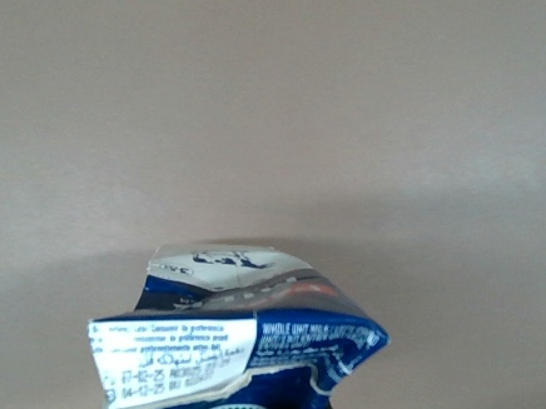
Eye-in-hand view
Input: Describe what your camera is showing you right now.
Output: A crumpled blue and white milk carton sits at the bottom of the view, with a white printed panel showing dates and small text. Behind it is a plain brownish-beige surface with a soft shadow, and nothing else stands out.
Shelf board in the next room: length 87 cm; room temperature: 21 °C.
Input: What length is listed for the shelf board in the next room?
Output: The shelf board is listed as 87 cm long.
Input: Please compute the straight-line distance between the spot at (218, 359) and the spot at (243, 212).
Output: 26.1 cm
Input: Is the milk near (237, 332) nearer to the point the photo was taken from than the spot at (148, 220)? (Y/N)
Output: Y
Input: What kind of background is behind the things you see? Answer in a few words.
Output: A plain, brownish-beige surface
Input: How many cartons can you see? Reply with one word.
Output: One
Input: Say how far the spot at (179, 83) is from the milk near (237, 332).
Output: 28.9 cm
